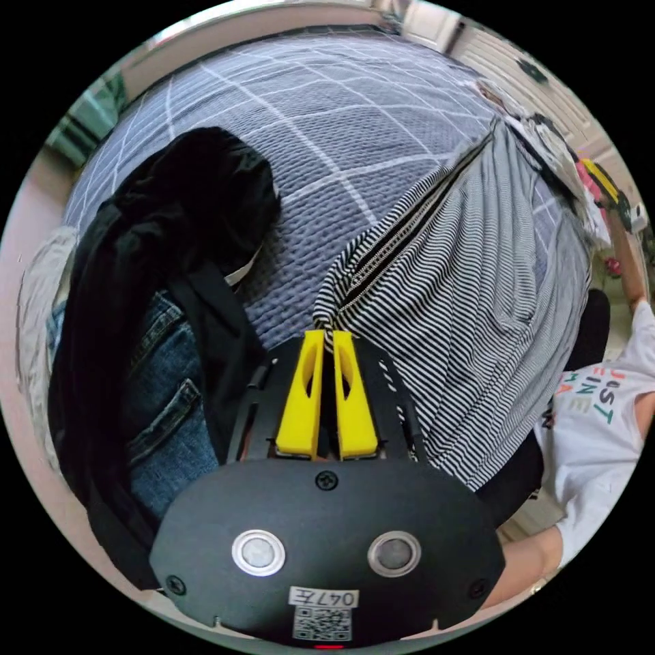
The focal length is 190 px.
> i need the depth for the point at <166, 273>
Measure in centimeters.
11.6 cm
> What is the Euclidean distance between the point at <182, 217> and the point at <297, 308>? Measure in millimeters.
128 mm
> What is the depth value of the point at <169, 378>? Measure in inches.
4.3 in
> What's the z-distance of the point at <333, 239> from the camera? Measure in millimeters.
164 mm
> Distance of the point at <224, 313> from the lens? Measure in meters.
0.119 m
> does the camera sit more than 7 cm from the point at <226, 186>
yes
